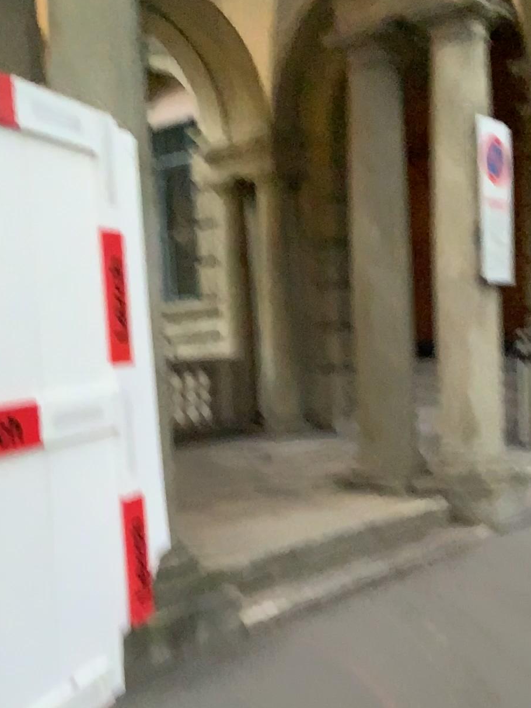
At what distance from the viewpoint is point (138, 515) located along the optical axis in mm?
3497

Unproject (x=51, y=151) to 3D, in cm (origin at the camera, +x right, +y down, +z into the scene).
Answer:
(-69, -65, 308)

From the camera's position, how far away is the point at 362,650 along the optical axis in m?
3.88

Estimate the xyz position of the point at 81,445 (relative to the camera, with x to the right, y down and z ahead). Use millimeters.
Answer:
(-629, 314, 3204)

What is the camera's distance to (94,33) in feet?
12.8

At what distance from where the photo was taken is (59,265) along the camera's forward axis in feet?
10.3

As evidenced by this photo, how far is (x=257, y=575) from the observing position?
4.55 meters

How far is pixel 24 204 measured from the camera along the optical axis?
116 inches

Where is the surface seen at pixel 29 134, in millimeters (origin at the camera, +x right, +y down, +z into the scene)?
(-729, -676, 2956)

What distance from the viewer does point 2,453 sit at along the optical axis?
2.76 metres

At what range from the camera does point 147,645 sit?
3.63 metres

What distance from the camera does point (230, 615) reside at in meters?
4.00
